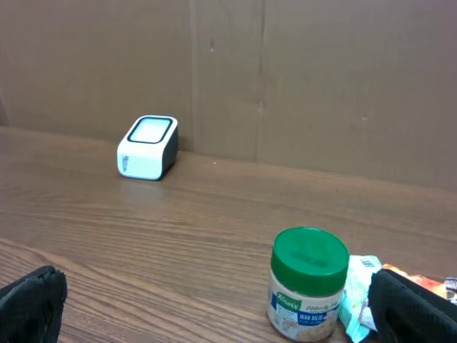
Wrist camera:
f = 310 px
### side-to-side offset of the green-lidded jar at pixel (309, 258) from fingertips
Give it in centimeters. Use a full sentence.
Laterally, the green-lidded jar at pixel (309, 258) lies away from the gripper tips by 7.1 cm to the right.

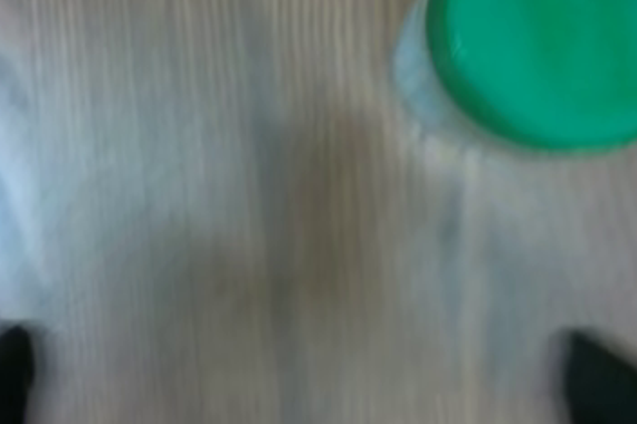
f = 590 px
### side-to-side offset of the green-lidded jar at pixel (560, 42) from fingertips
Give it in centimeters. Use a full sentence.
Laterally, the green-lidded jar at pixel (560, 42) lies away from the gripper tips by 5.8 cm to the right.

